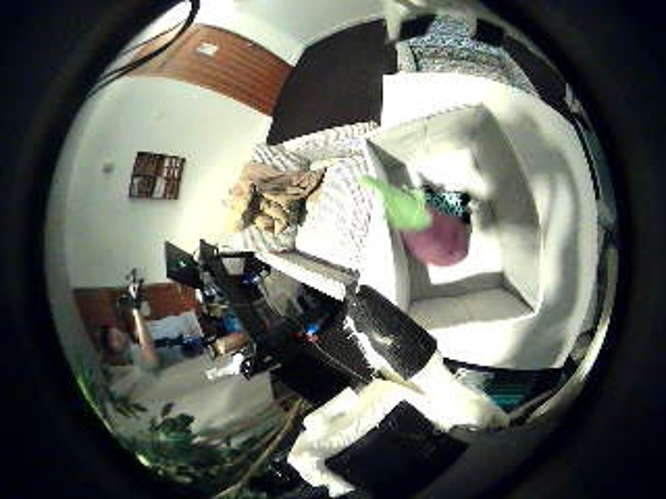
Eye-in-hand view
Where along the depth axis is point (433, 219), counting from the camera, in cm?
18.0 cm
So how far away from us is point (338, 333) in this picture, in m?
1.174 m
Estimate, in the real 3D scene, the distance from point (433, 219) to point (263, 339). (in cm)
76.6 cm
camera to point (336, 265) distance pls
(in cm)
82.8 cm
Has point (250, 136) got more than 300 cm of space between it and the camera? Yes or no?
no
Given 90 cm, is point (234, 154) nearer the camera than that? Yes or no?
no
